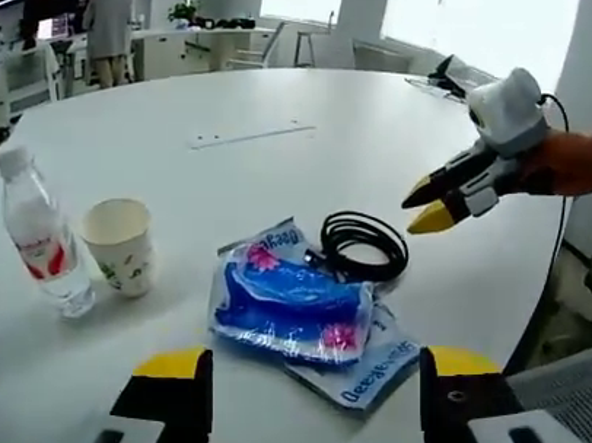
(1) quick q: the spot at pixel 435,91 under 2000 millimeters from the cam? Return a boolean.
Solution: True
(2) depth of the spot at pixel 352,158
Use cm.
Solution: 57.8 centimeters.
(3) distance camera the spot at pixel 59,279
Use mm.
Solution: 206 millimeters.
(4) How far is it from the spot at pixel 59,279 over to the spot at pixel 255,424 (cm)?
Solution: 20.5 centimeters.
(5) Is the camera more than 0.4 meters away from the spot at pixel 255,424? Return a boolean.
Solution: False
